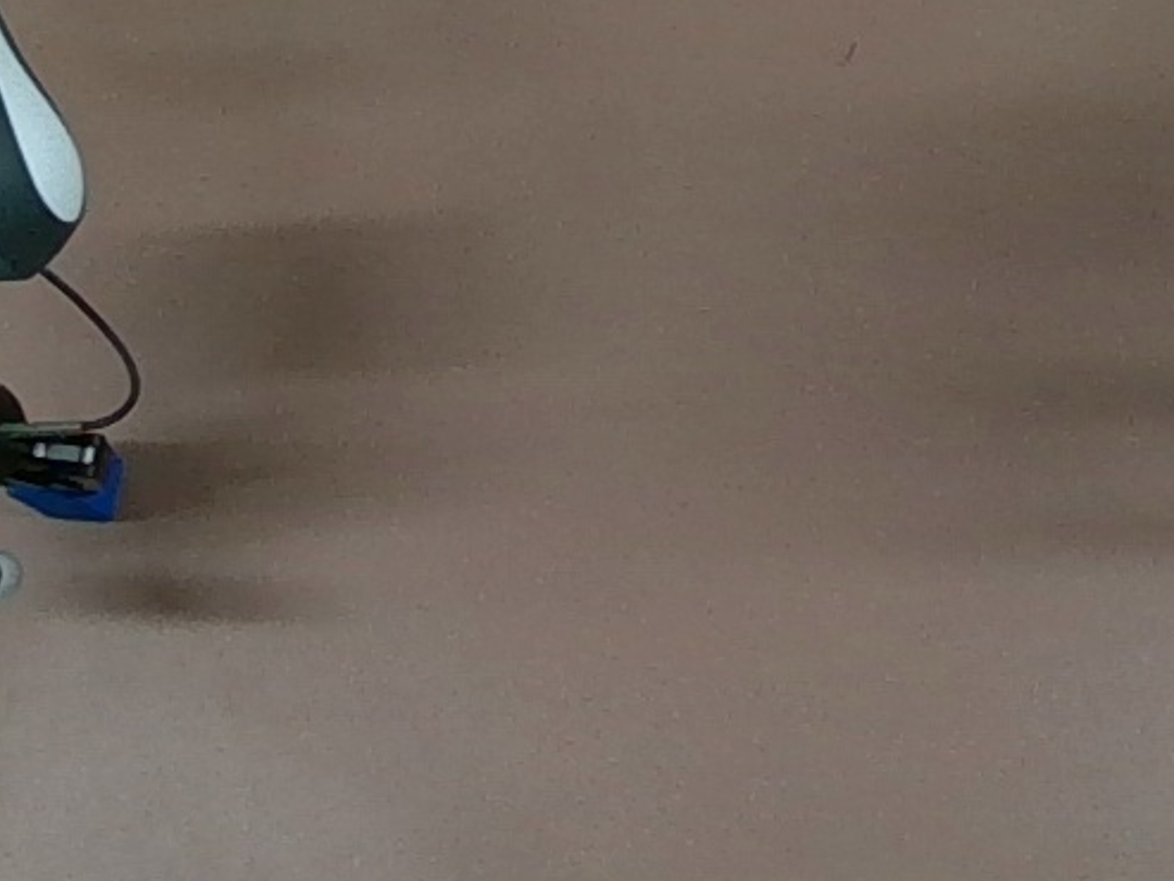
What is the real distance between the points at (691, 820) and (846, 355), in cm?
32.9
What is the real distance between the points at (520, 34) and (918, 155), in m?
0.317
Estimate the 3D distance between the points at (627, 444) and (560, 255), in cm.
14.9
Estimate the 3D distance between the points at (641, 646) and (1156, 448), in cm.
37.8
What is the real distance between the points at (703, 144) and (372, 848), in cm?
53.7
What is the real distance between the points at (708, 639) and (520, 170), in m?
0.369
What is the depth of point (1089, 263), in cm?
113.6
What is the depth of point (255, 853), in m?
1.006
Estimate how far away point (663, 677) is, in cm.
103.4
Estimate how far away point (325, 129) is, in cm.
118.4
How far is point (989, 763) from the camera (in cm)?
101.3
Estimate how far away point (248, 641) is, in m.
1.050
